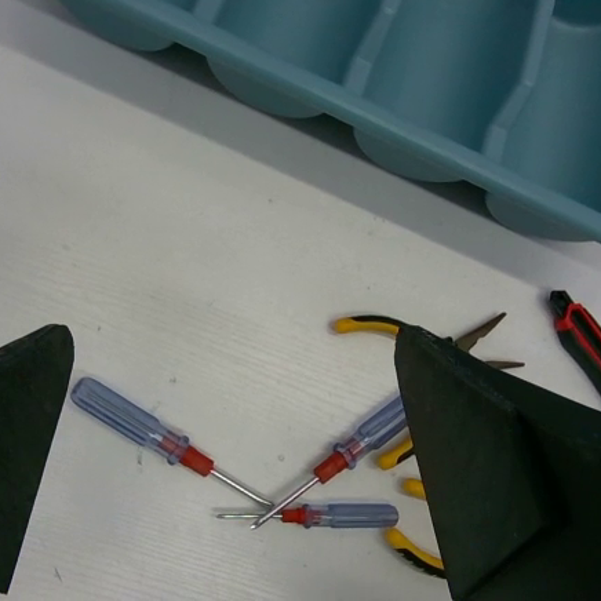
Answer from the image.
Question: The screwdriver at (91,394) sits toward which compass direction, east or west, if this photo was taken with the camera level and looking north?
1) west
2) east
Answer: 1

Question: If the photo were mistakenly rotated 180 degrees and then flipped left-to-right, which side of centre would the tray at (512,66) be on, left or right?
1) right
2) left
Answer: 1

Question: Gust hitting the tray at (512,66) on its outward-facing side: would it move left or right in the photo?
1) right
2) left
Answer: 2

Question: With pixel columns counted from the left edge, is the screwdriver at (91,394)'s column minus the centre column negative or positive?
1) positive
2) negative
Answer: 2

